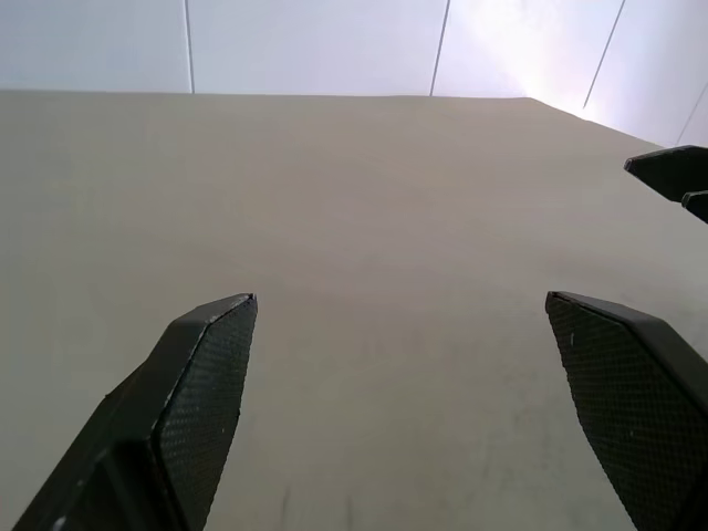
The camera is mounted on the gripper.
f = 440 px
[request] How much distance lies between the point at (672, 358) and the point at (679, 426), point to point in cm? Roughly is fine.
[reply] around 1 centimeter
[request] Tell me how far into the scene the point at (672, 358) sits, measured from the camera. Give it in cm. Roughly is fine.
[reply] around 7 centimeters
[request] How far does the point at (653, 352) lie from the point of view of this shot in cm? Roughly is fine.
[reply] around 7 centimeters
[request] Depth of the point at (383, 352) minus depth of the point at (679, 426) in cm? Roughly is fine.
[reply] around 16 centimeters
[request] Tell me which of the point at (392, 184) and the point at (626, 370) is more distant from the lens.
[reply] the point at (392, 184)
